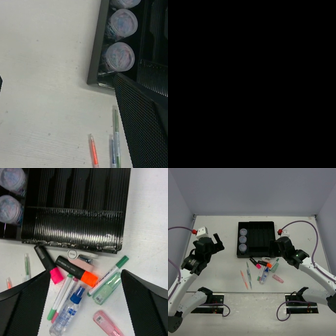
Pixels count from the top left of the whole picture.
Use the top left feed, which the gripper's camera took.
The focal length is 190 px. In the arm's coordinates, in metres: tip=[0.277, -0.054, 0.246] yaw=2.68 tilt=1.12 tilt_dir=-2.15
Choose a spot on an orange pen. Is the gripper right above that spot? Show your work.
Orange pen: pixel (93, 152)
Going straight down, the gripper lands at: (31, 99)
Gap right in the picture ≈ 0.127 m
Gap up in the picture ≈ -0.101 m
Picture right, in the arm's axes = (cos(yaw), sin(yaw)) = (cos(2.68), sin(2.68)) = (-0.895, 0.445)
Picture up, in the arm's axes = (-sin(yaw), cos(yaw)) = (-0.445, -0.895)
Move = gap right · picture right + gap up · picture up = 0.127 · (-0.895, 0.445) + (-0.101) · (-0.445, -0.895) = (-0.069, 0.147) m
Target = tip + move = (0.277, -0.054) + (-0.069, 0.147) = (0.208, 0.093) m
Length of the move = √((-0.069)² + 0.147²) = 0.162 m
Lined up (within 0.02 m)? 0.162 ≥ 0.02, so no
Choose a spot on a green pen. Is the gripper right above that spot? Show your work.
Green pen: pixel (115, 133)
Going straight down, the gripper lands at: (31, 99)
Gap right in the picture ≈ 0.178 m
Gap up in the picture ≈ -0.067 m
Picture right, in the arm's axes = (cos(yaw), sin(yaw)) = (cos(2.68), sin(2.68)) = (-0.895, 0.445)
Picture up, in the arm's axes = (-sin(yaw), cos(yaw)) = (-0.445, -0.895)
Move = gap right · picture right + gap up · picture up = 0.178 · (-0.895, 0.445) + (-0.067) · (-0.445, -0.895) = (-0.129, 0.139) m
Target = tip + move = (0.277, -0.054) + (-0.129, 0.139) = (0.148, 0.085) m
Length of the move = √((-0.129)² + 0.139²) = 0.190 m
Lined up (within 0.02 m)? 0.190 ≥ 0.02, so no
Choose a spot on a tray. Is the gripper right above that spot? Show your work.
Tray: pixel (99, 50)
Going straight down, the gripper lands at: (31, 99)
Gap right in the picture ≈ 0.128 m
Gap up in the picture ≈ 0.098 m
Picture right, in the arm's axes = (cos(yaw), sin(yaw)) = (cos(2.68), sin(2.68)) = (-0.895, 0.445)
Picture up, in the arm's axes = (-sin(yaw), cos(yaw)) = (-0.445, -0.895)
Move = gap right · picture right + gap up · picture up = 0.128 · (-0.895, 0.445) + 0.098 · (-0.445, -0.895) = (-0.158, -0.031) m
Target = tip + move = (0.277, -0.054) + (-0.158, -0.031) = (0.119, -0.085) m
Length of the move = √((-0.158)² + (-0.031)²) = 0.161 m
Lined up (within 0.02 m)? 0.161 ≥ 0.02, so no
